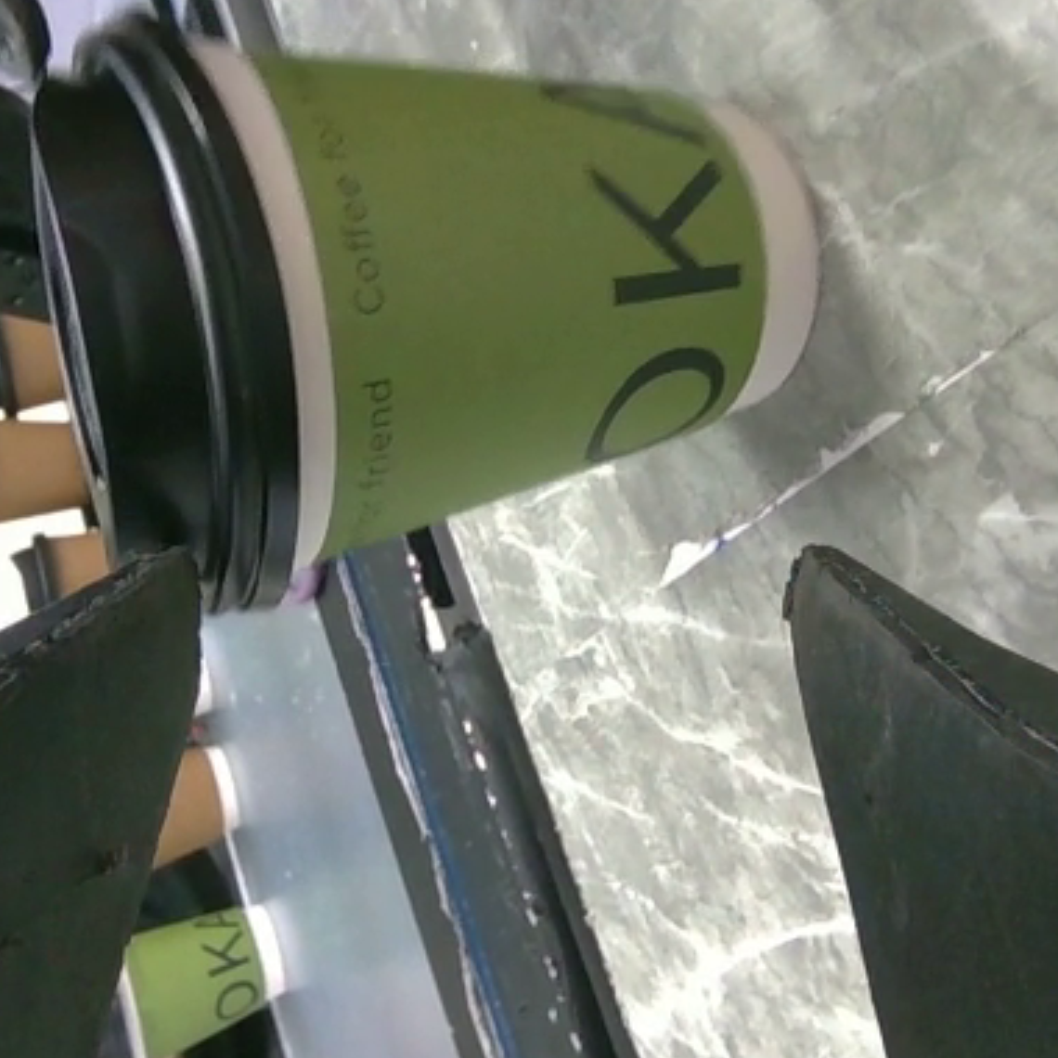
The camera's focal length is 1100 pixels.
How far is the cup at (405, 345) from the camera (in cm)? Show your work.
Real size ~ 6.9 cm
Edges: (379, 537), (444, 74)
Size in the image = sqrt((444 - 379)**2 + (537 - 74)**2) = 468 px
Depth = focal length * real size / size in the image = 1100 * 6.9 / 468 = 16.2 cm
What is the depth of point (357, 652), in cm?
45.4
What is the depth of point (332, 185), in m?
0.142
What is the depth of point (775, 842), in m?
0.235
